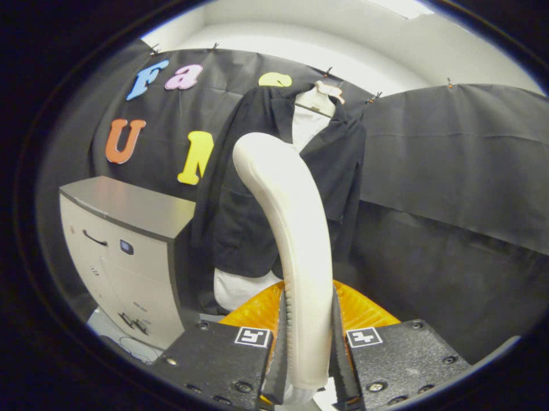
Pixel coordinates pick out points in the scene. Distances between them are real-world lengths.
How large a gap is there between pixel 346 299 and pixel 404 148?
54.6 cm

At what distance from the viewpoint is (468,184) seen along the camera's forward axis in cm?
23.4

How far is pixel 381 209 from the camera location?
49.8 centimetres

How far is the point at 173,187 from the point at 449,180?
0.875 metres

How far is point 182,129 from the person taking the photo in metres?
0.577

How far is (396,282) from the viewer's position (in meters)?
0.389

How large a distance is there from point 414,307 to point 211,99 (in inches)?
40.82

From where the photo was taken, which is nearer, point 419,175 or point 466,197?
point 466,197

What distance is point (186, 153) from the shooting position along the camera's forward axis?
608 millimetres

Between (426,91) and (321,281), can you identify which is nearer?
(321,281)

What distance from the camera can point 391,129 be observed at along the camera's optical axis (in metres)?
0.483

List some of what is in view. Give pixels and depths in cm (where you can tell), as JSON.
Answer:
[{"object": "pale floor strip", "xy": [108, 327]}, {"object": "white cabinet", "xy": [120, 251]}, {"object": "white shirt", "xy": [304, 127]}, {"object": "black jacket", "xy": [246, 223]}, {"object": "white curved garment steamer", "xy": [291, 228], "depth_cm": 11.4}, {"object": "hanger", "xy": [320, 99]}]

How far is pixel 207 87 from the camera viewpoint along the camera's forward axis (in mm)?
546

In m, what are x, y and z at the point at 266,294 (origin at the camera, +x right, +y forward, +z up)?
(-0.008, 0.112, -0.069)

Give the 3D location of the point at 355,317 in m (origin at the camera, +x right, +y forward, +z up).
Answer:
(0.040, 0.075, -0.072)

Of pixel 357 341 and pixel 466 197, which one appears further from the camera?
pixel 466 197

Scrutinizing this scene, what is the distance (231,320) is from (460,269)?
47.1 centimetres

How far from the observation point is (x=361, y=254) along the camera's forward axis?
54.0cm
